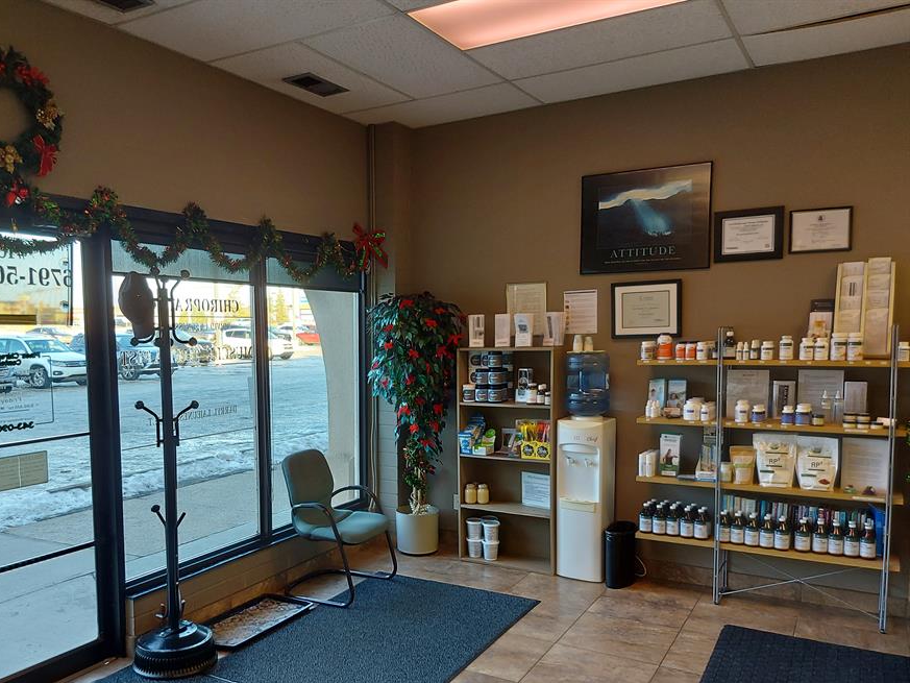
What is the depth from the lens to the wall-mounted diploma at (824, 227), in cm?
409.0
